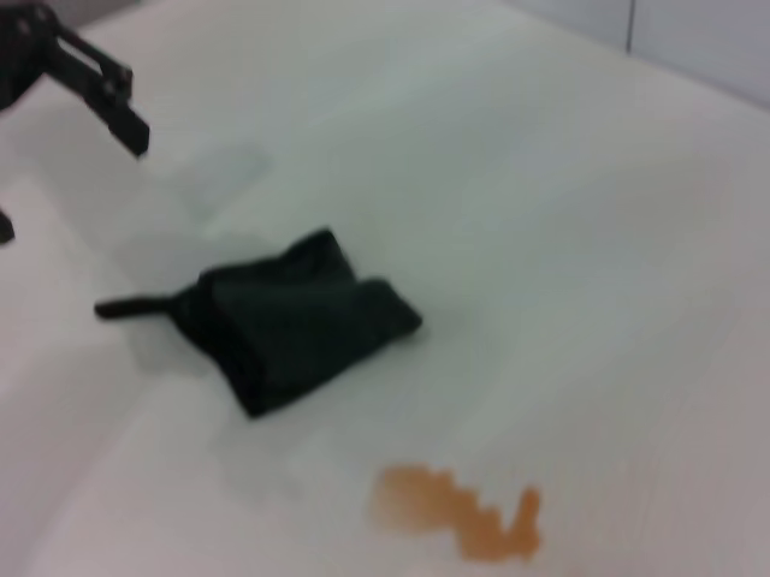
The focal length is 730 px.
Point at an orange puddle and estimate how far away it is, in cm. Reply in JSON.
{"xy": [415, 499], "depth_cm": 31.1}
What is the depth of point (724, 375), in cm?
33.6
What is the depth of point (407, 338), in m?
0.370
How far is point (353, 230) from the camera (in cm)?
43.5
